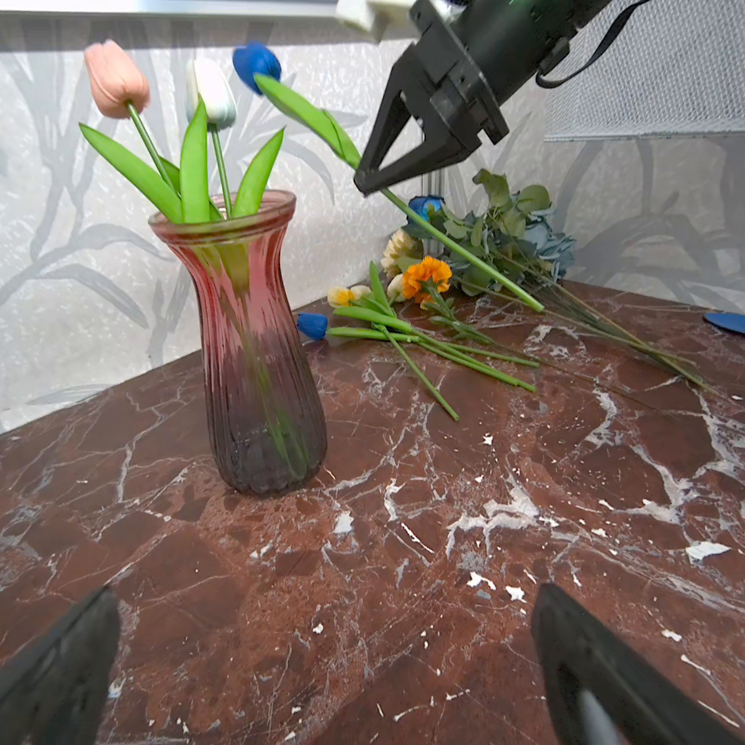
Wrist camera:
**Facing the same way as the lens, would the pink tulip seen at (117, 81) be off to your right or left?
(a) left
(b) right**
a

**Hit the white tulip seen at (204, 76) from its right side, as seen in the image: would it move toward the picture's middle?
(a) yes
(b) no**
b

